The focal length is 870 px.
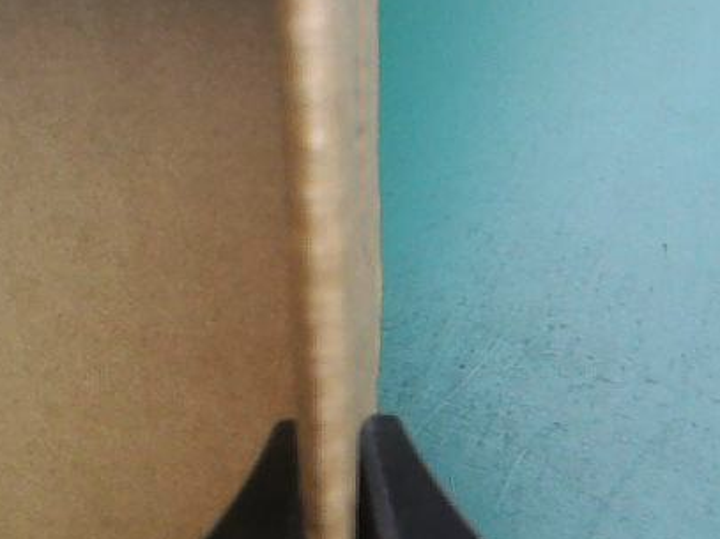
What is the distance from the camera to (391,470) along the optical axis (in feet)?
0.33

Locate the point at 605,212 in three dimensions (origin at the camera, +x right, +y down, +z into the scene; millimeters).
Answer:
(126, -29, 455)

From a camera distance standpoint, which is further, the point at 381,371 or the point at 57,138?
the point at 381,371

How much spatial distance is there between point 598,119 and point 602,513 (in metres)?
0.21

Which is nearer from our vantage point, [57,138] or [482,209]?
[57,138]

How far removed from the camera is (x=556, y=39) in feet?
1.65

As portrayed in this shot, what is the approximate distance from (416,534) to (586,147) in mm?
411

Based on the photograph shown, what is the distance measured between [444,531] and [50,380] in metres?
0.11

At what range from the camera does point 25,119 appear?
168 mm

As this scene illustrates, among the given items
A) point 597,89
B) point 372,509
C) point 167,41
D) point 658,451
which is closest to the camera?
point 372,509

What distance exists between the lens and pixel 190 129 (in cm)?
16.6

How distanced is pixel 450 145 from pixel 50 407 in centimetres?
34.1

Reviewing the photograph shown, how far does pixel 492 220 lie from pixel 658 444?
13.7 cm

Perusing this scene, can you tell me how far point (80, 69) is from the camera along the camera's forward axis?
0.17m

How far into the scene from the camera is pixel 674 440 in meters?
0.41

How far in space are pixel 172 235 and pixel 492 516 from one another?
0.28 m

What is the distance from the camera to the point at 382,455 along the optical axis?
106 mm

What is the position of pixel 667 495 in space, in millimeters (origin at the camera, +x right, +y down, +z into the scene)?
(136, 100, 397)

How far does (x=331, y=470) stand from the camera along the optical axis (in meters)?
0.09

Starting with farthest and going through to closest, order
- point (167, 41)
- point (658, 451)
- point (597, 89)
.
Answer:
point (597, 89) → point (658, 451) → point (167, 41)

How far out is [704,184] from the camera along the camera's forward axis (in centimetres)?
45.3

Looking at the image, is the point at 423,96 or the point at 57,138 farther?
the point at 423,96

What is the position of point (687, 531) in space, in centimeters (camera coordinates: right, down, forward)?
(14.1, 11.3, 39.0)
